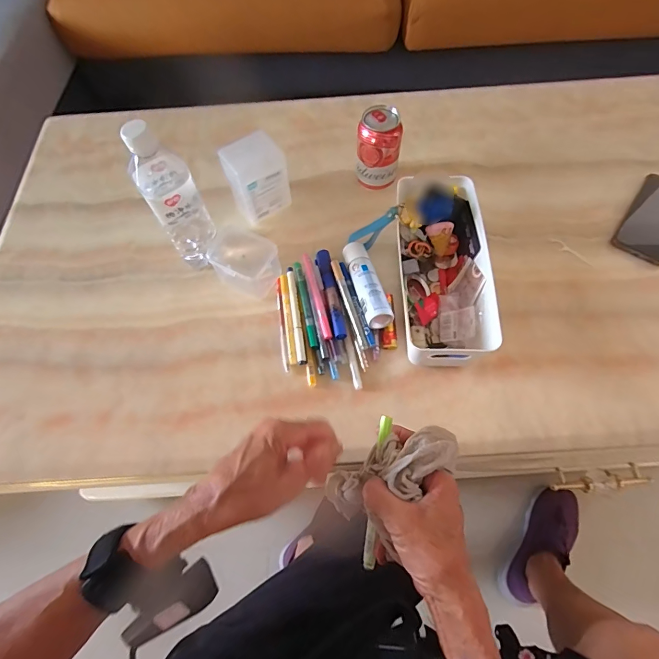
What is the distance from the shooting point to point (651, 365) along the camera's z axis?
1.593 feet

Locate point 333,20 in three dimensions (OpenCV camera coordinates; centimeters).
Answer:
(1.2, -87.3, 108.9)

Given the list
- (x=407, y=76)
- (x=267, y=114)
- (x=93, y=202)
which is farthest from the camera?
(x=407, y=76)

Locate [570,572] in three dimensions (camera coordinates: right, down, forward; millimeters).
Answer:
(674, 681, 1077)

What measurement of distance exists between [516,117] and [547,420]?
550 mm

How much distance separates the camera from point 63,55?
3.598ft

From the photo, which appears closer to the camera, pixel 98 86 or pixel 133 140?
pixel 133 140

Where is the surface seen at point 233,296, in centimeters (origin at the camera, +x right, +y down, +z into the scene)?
(-13.8, -4.7, 55.2)

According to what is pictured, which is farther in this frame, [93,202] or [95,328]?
[93,202]

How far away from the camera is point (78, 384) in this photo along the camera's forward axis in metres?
0.488

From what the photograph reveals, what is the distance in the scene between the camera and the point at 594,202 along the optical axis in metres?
0.610

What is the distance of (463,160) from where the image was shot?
0.660m

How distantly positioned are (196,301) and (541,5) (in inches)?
49.18

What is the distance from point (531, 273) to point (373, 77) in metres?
0.935

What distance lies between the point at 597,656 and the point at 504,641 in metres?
0.084

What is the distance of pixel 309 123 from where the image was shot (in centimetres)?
69.0

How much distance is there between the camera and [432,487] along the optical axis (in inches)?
12.46

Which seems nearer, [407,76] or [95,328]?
[95,328]

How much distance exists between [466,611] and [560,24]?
4.755ft

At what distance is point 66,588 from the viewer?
26.5cm

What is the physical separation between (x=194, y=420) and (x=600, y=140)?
31.03 inches

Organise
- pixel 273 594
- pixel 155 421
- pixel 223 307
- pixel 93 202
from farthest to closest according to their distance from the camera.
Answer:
pixel 93 202 → pixel 223 307 → pixel 155 421 → pixel 273 594

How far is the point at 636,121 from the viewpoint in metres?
0.661
